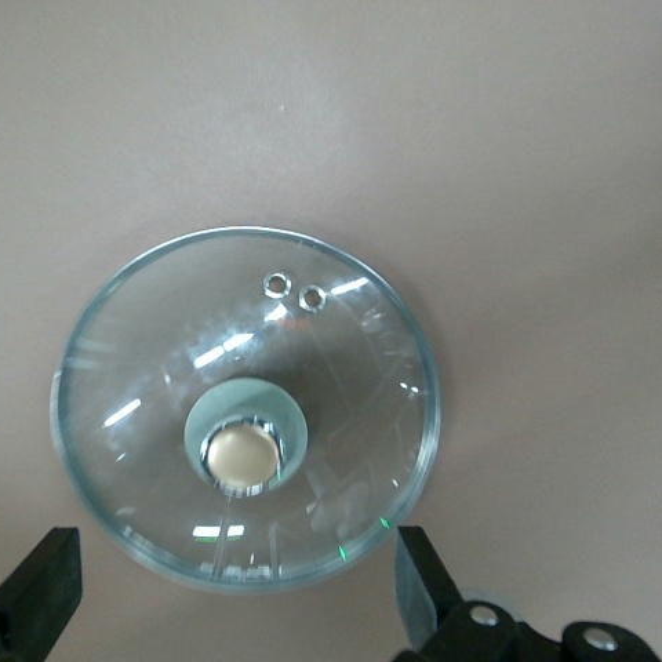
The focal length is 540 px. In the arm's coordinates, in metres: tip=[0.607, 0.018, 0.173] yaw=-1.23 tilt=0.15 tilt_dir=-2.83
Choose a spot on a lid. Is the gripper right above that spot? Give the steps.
Lid: pixel (145, 414)
Going straight down, the gripper lands at: (255, 393)
Error right in the picture: about -0.069 m
Error up in the picture: about -0.024 m
Picture right, in the arm's axes = (cos(yaw), sin(yaw)) = (cos(-1.23), sin(-1.23)) = (0.334, -0.942)
Picture up, in the arm's axes = (-sin(yaw), cos(yaw)) = (0.942, 0.334)
Move = error right * picture right + error up * picture up = -0.069 * (0.334, -0.942) + (-0.024) * (0.942, 0.334) = (-0.046, 0.057) m
Goal = tip + move = (0.607, 0.018) + (-0.046, 0.057) = (0.561, 0.075) m
Length of the move = sqrt((-0.046)^2 + 0.057^2) = 0.073 m
Lined up (within 0.02 m)? 0.073 >= 0.02, so no
